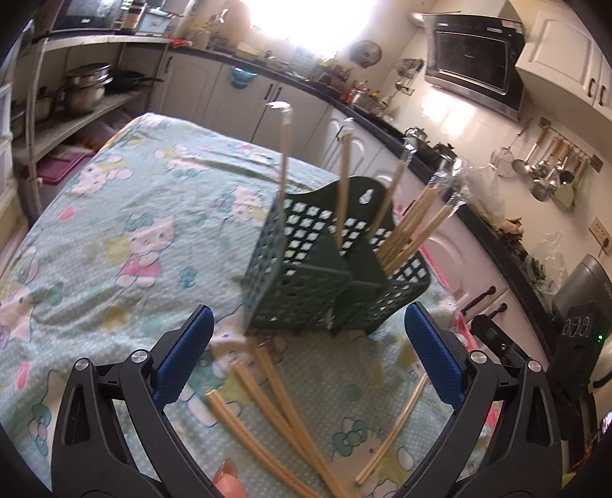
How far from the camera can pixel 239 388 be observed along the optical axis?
0.574ft

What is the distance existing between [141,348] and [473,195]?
31.67 inches

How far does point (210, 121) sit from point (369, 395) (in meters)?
1.774

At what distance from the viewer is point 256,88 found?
1333 mm

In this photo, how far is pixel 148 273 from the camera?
0.207 metres

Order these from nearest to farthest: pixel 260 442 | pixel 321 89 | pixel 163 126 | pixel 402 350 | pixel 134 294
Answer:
pixel 260 442 → pixel 134 294 → pixel 402 350 → pixel 163 126 → pixel 321 89

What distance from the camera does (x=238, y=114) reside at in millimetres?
1446

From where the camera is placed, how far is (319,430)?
6.79 inches

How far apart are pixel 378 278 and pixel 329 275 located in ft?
0.215

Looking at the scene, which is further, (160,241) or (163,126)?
(163,126)

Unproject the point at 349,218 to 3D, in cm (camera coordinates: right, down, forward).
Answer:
(4.5, -2.7, 24.2)

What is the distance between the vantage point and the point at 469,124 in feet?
3.461

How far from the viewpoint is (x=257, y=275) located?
0.214 m

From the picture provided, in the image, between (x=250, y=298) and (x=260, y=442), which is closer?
(x=260, y=442)

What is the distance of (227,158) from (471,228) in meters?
0.642

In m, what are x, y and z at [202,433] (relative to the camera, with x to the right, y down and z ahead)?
(-0.080, 0.148, 0.127)

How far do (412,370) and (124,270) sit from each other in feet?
1.258

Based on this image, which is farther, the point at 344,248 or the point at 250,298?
the point at 344,248

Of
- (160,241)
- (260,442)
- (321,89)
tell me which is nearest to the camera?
(260,442)

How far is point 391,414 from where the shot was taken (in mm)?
211

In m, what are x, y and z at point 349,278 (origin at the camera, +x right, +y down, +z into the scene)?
(0.036, 0.027, 0.188)

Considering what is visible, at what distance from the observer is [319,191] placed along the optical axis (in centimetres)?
21.2

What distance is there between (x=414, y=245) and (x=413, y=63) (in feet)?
7.304
